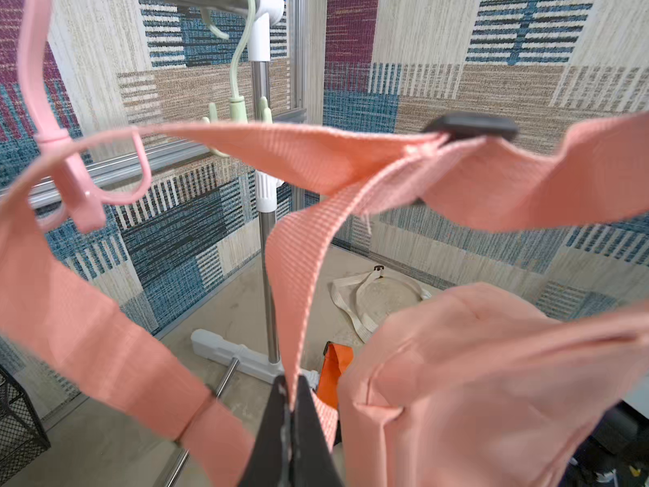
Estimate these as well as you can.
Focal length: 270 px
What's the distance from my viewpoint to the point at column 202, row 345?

Close to 54.8 centimetres.

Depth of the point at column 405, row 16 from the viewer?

Close to 59.9 centimetres.

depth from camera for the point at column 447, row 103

Close to 63.8 centimetres.

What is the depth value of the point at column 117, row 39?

Roughly 37.3 centimetres from the viewpoint.

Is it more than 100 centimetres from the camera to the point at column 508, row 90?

No

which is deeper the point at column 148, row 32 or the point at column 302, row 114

The point at column 302, row 114 is the farther one.

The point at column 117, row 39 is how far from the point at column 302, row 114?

roughly 48.6 centimetres

